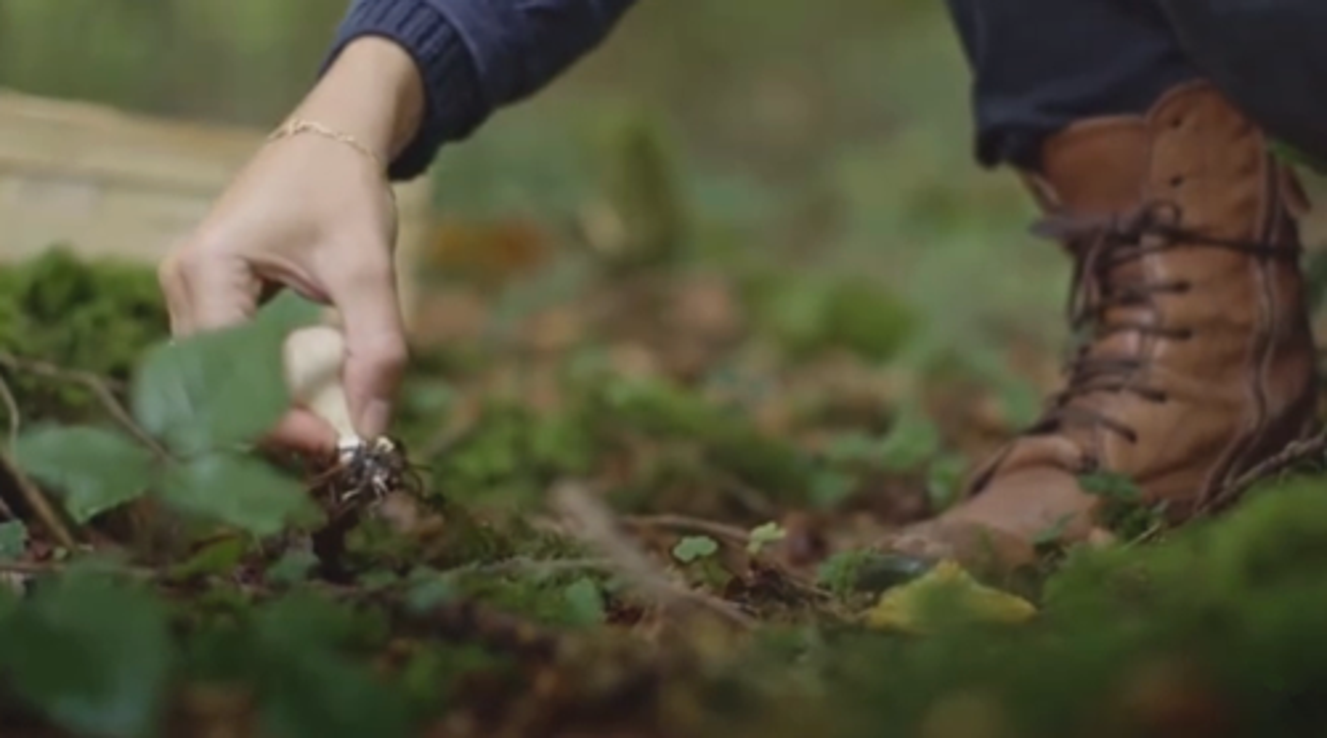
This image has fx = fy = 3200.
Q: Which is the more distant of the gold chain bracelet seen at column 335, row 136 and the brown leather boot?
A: brown leather boot
